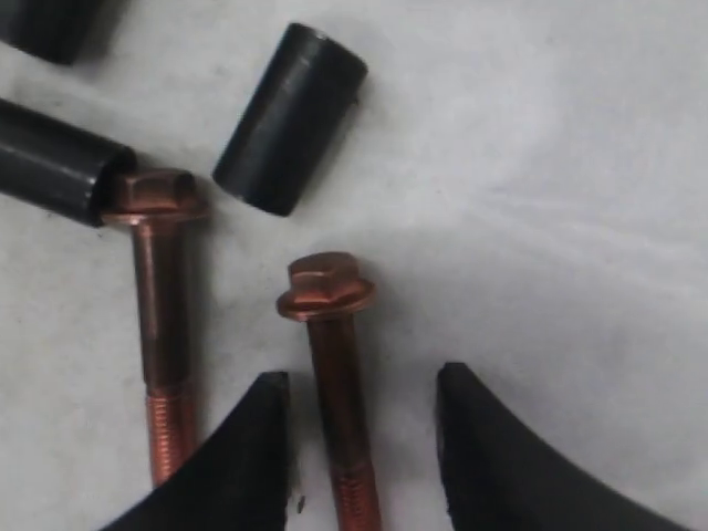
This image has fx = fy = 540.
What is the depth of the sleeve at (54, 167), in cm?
10.7
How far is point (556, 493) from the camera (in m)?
0.070
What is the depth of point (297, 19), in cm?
11.0
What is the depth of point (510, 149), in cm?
11.4
